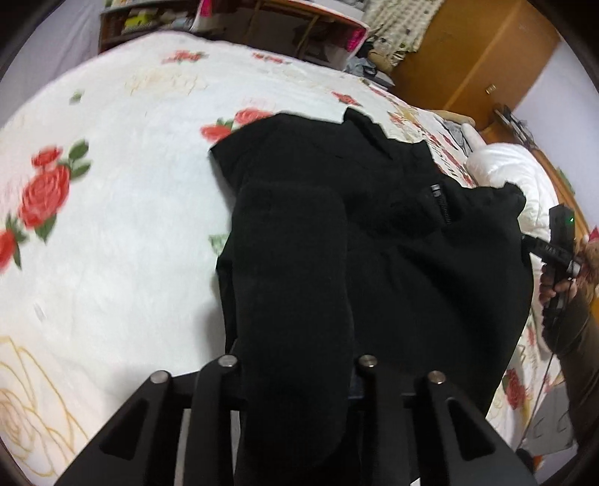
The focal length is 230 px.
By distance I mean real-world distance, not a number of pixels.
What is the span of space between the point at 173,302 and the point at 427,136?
100.6 cm

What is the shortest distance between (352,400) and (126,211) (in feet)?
0.767

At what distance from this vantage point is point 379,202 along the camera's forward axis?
221 millimetres

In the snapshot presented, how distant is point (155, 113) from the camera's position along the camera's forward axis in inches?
10.13

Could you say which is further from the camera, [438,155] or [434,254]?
[438,155]

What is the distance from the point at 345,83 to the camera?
703 mm

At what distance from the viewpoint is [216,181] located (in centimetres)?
23.5

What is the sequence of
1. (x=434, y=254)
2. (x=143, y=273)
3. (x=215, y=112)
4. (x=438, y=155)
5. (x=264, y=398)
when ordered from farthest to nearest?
(x=438, y=155), (x=215, y=112), (x=434, y=254), (x=143, y=273), (x=264, y=398)

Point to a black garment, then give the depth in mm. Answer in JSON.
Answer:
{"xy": [393, 262], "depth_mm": 200}

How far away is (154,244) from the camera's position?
0.175 metres

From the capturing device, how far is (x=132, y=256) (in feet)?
0.529

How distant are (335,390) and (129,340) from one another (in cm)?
15.3

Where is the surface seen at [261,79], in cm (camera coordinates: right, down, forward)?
(-8.6, -44.3, 44.5)

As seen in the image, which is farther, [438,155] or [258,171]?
[438,155]

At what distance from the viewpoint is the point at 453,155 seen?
769mm

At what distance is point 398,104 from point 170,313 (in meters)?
1.185

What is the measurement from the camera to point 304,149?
0.219m

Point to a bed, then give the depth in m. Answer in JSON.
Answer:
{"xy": [131, 243], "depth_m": 0.165}

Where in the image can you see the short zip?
(442, 205)

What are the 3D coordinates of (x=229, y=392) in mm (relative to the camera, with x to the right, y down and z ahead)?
(-23, 46, 66)
